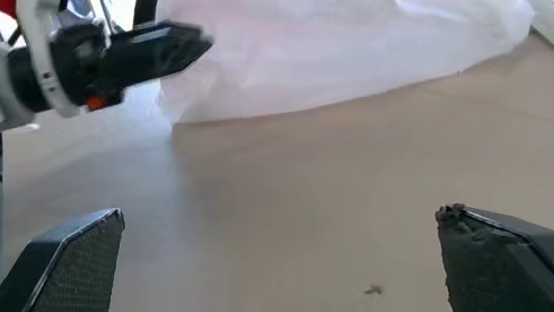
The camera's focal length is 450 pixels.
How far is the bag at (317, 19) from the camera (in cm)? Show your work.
True size ≈ 32.2 cm
Edge pixels: (158, 19), (531, 19)
Size in pixels = 531 − 158 = 373 px
Depth = focal length × true size ÷ size in pixels = 450 × 32.2 ÷ 373 = 38.8 cm
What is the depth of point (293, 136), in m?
0.373
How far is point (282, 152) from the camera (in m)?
0.354
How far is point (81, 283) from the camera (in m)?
0.078
